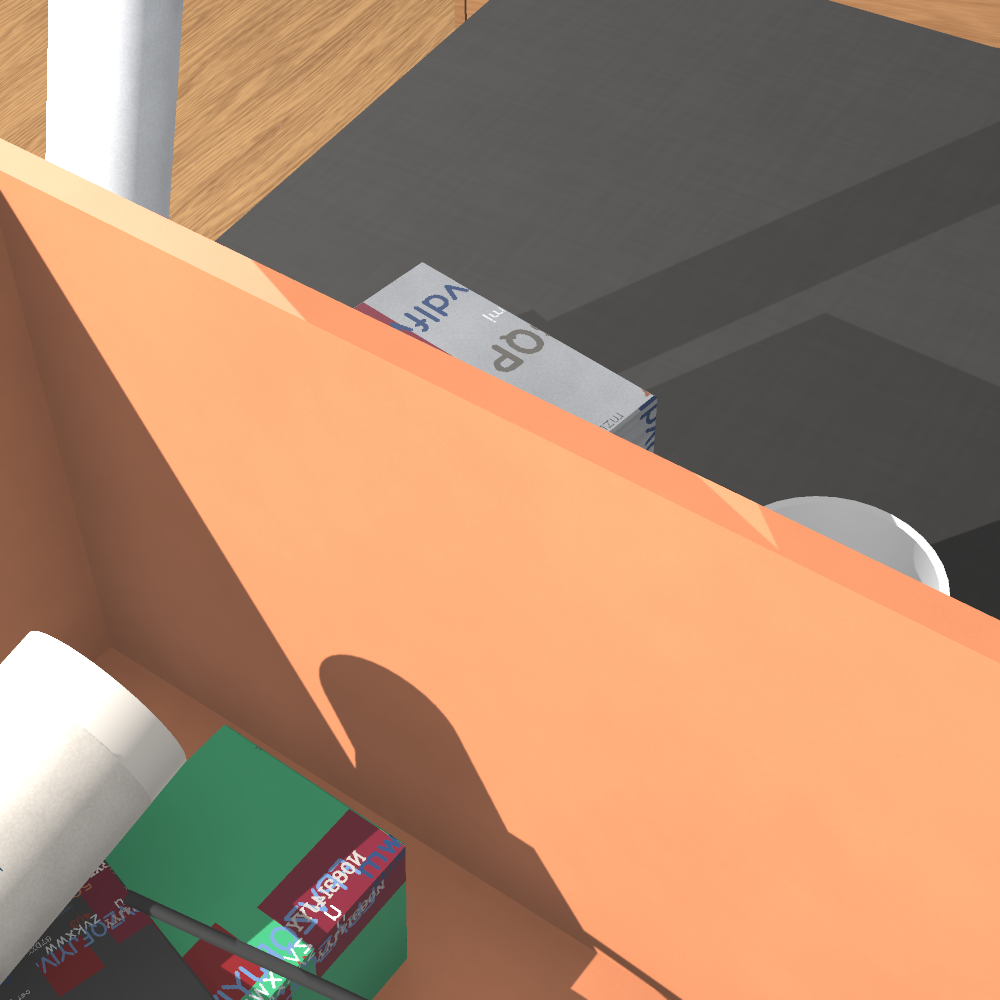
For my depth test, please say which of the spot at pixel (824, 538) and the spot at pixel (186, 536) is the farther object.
the spot at pixel (186, 536)
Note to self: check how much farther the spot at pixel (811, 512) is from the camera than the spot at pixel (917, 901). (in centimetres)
12.1 cm
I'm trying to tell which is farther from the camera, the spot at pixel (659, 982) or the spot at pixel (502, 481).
the spot at pixel (659, 982)
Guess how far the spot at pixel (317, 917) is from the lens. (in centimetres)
51.3 cm
